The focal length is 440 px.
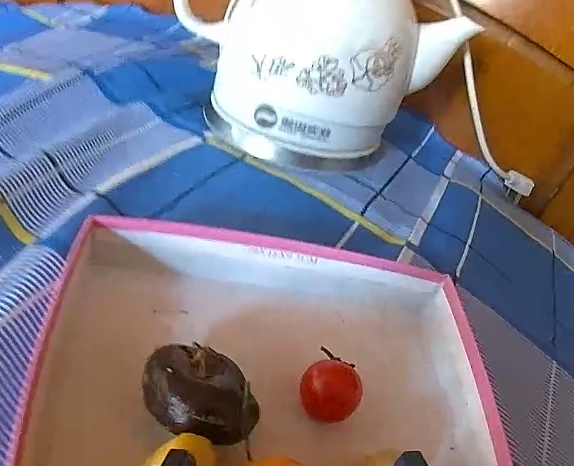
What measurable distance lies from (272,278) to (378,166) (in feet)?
0.63

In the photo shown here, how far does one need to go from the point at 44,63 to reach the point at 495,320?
47.0 cm

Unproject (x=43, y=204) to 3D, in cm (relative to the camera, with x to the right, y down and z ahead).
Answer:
(-13.8, -2.4, 22.4)

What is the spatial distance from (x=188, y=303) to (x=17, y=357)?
0.08m

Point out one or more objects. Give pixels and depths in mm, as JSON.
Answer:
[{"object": "pink-rimmed tray", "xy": [267, 246], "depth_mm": 206}, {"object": "red cherry tomato", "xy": [330, 392], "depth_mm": 161}, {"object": "dark fruit", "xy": [199, 393], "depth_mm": 132}, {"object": "white electric kettle", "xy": [321, 61], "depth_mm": 276}]

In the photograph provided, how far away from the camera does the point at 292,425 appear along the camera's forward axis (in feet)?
0.54

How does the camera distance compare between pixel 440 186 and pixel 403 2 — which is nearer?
pixel 403 2

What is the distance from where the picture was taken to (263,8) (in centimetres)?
27.9

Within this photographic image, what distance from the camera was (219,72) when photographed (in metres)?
0.33

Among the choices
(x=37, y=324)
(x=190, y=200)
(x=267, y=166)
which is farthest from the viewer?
(x=267, y=166)

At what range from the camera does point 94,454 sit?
0.13 metres

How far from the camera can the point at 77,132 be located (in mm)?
277

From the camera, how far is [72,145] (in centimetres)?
26.3

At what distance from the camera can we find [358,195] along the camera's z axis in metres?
0.32

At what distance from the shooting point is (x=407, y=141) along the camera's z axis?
0.44 meters

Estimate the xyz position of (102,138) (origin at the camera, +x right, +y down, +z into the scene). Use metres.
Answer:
(-0.125, -0.071, 0.281)

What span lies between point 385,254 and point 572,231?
31.4 cm

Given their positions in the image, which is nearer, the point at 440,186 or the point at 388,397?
the point at 388,397
